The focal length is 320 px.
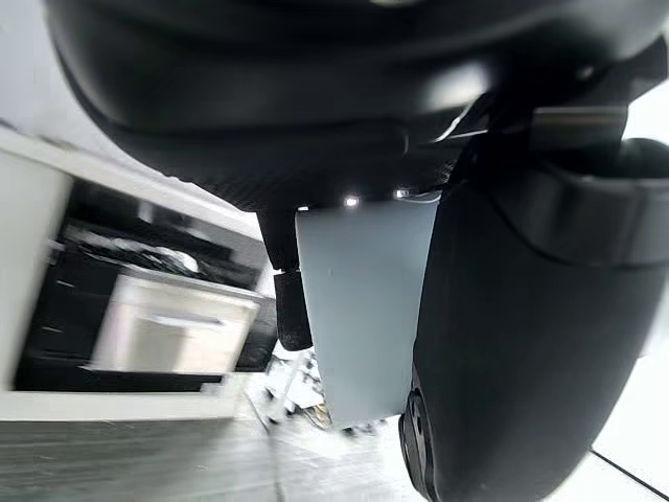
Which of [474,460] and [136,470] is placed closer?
[474,460]

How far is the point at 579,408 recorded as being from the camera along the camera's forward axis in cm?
6.2

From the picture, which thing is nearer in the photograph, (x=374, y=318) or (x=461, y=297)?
(x=461, y=297)

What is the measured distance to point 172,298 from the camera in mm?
857

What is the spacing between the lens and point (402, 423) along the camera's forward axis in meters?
0.094

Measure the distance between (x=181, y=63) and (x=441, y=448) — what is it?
9.3 cm

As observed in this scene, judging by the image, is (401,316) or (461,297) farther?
(401,316)

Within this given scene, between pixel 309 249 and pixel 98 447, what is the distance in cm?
116.3

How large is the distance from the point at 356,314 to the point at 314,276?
0.017m

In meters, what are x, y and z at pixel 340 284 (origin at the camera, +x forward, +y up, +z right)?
(0.095, -0.006, -0.003)

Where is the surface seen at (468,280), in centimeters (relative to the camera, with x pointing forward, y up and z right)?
(6.4, -0.3, 2.4)

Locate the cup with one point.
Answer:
[360, 304]

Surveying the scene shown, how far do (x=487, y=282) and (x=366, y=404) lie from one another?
0.196 ft

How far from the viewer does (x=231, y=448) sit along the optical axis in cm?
101.9

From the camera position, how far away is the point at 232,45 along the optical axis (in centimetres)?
4.5

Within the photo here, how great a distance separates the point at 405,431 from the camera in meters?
0.092

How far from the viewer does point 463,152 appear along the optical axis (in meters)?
0.062

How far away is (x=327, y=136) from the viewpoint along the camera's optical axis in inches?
2.21
